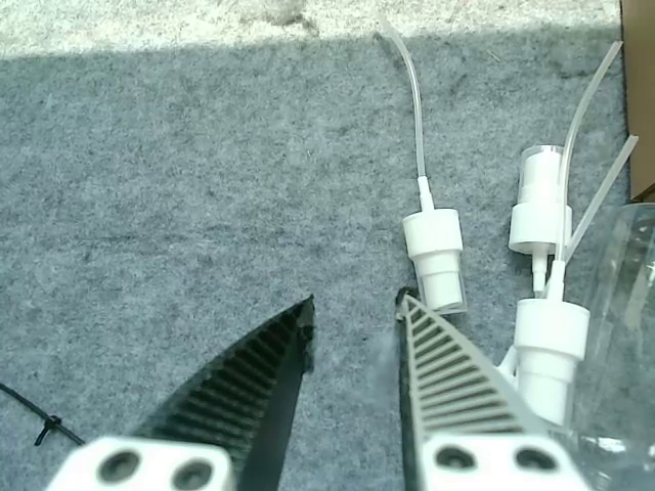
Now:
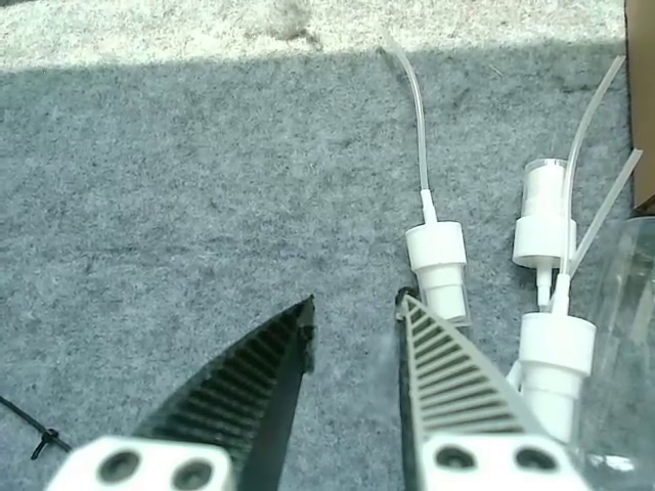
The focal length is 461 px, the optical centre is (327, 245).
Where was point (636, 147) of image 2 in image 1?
[631, 134]
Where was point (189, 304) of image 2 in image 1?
[188, 292]
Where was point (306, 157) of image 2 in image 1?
[303, 144]
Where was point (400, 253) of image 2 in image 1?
[397, 240]
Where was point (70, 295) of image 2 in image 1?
[69, 283]
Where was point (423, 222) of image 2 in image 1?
[420, 209]
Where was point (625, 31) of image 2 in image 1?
[621, 17]
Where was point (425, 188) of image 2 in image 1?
[422, 175]
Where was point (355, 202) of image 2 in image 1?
[352, 189]
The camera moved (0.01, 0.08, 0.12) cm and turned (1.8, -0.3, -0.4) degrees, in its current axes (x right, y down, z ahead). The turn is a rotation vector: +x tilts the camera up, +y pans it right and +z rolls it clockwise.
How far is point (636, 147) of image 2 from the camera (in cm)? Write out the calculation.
Same point in image 1: (631, 134)
Lens distortion: small
Corrected for the turn = (631, 134) rotated by (-1.8, 0.3, 0.4) degrees = (633, 151)
Shift in y = 151 - 147 = 4 px, too small to triangulate
Estimated depth ≈ 19.2 cm
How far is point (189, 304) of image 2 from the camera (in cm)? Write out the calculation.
Same point in image 1: (188, 292)
Lens distortion: small
Corrected for the turn = (188, 292) rotated by (-1.8, 0.3, 0.4) degrees = (190, 306)
Shift in y = 306 - 304 = 2 px, too small to triangulate
Estimated depth ≈ 21.0 cm
